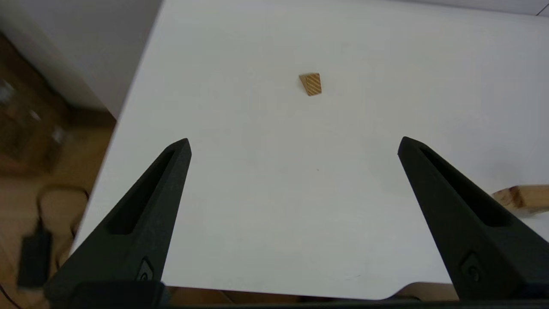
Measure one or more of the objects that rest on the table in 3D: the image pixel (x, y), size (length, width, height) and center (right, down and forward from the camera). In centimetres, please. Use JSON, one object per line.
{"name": "wooden block", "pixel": [311, 82], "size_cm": [3.7, 2.8, 2.1], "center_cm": [6.4, -12.2, 47.4]}

